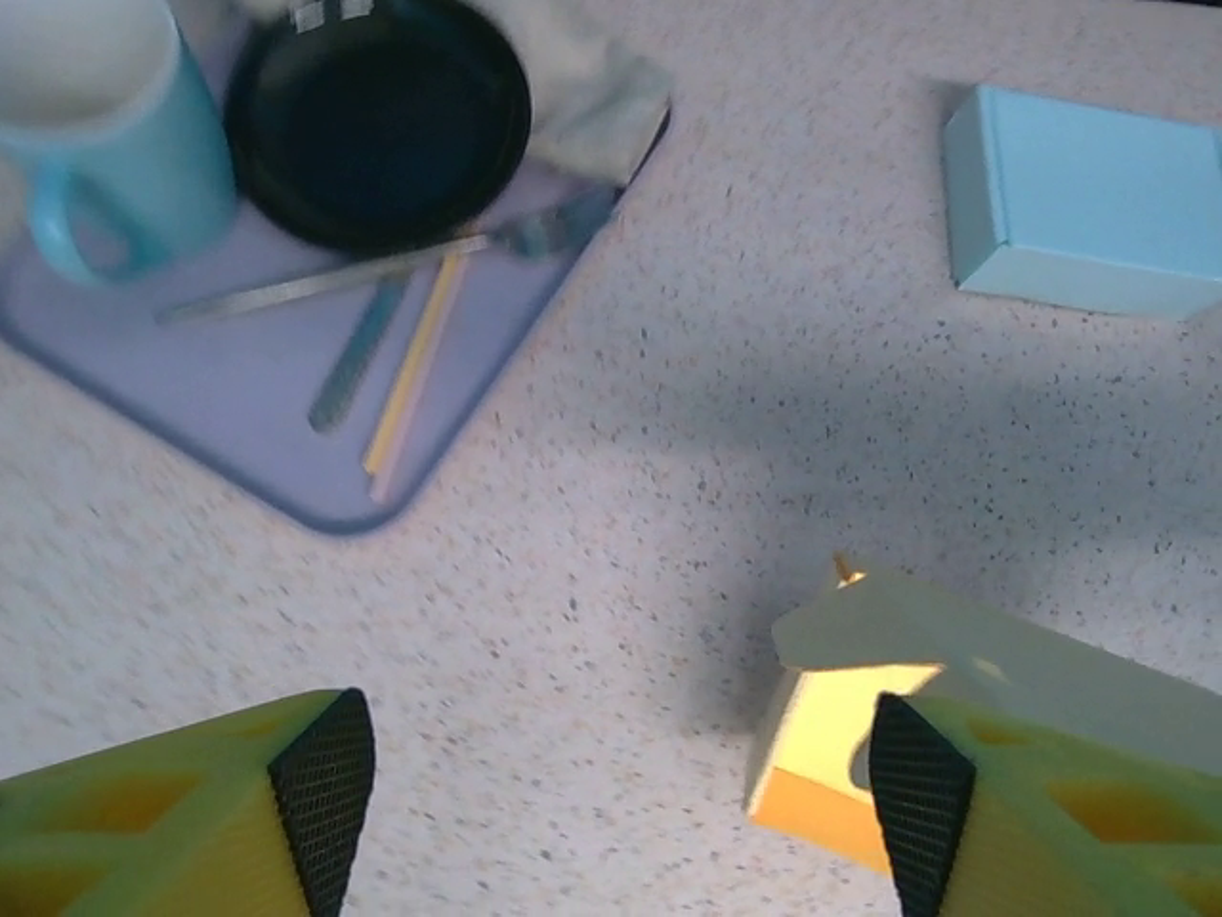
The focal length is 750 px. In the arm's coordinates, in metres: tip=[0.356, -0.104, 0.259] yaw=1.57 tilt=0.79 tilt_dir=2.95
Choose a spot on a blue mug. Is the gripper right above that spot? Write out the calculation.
Blue mug: at (105, 134)
Going straight down, the gripper lands at: (521, 696)
Error right in the picture ≈ -0.157 m
Error up in the picture ≈ 0.188 m
Picture right, in the arm's axes = (cos(yaw), sin(yaw)) = (cos(1.57), sin(1.57)) = (0.001, 1.000)
Picture up, in the arm's axes = (-sin(yaw), cos(yaw)) = (-1.000, 0.001)
Move = error right × picture right + error up × picture up = -0.157 × (0.001, 1.000) + 0.188 × (-1.000, 0.001) = (-0.188, -0.157) m
Goal = tip + move = (0.356, -0.104) + (-0.188, -0.157) = (0.168, -0.261) m
Length of the move = √((-0.188)² + (-0.157)²) = 0.245 m
Lined up (within 0.02 m)? 0.245 ≥ 0.02, so no
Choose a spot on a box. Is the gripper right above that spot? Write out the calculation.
Box: at (833, 736)
Going straight down, the gripper lands at: (521, 696)
Error right in the picture ≈ 0.136 m
Error up in the picture ≈ -0.016 m
Picture right, in the arm's axes = (cos(yaw), sin(yaw)) = (cos(1.57), sin(1.57)) = (0.001, 1.000)
Picture up, in the arm's axes = (-sin(yaw), cos(yaw)) = (-1.000, 0.001)
Move = error right × picture right + error up × picture up = 0.136 × (0.001, 1.000) + (-0.016) × (-1.000, 0.001) = (0.016, 0.136) m
Goal = tip + move = (0.356, -0.104) + (0.016, 0.136) = (0.372, 0.032) m
Length of the move = √(0.016² + 0.136²) = 0.137 m
Lined up (within 0.02 m)? 0.137 ≥ 0.02, so no
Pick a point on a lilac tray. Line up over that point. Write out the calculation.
Lilac tray: at (230, 411)
Going straight down, the gripper lands at: (521, 696)
Error right in the picture ≈ -0.138 m
Error up in the picture ≈ 0.124 m
Picture right, in the arm's axes = (cos(yaw), sin(yaw)) = (cos(1.57), sin(1.57)) = (0.001, 1.000)
Picture up, in the arm's axes = (-sin(yaw), cos(yaw)) = (-1.000, 0.001)
Move = error right × picture right + error up × picture up = -0.138 × (0.001, 1.000) + 0.124 × (-1.000, 0.001) = (-0.124, -0.138) m
Goal = tip + move = (0.356, -0.104) + (-0.124, -0.138) = (0.232, -0.242) m
Length of the move = √((-0.124)² + (-0.138)²) = 0.186 m
Already lined up (within 0.02 m)? 0.186 ≥ 0.02, so no
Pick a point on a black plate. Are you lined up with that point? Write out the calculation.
Black plate: at (379, 115)
Going straight down, the gripper lands at: (521, 696)
Error right in the picture ≈ -0.083 m
Error up in the picture ≈ 0.277 m
Picture right, in the arm's axes = (cos(yaw), sin(yaw)) = (cos(1.57), sin(1.57)) = (0.001, 1.000)
Picture up, in the arm's axes = (-sin(yaw), cos(yaw)) = (-1.000, 0.001)
Move = error right × picture right + error up × picture up = -0.083 × (0.001, 1.000) + 0.277 × (-1.000, 0.001) = (-0.277, -0.083) m
Goal = tip + move = (0.356, -0.104) + (-0.277, -0.083) = (0.079, -0.187) m
Length of the move = √((-0.277)² + (-0.083)²) = 0.289 m
Lined up (within 0.02 m)? 0.289 ≥ 0.02, so no
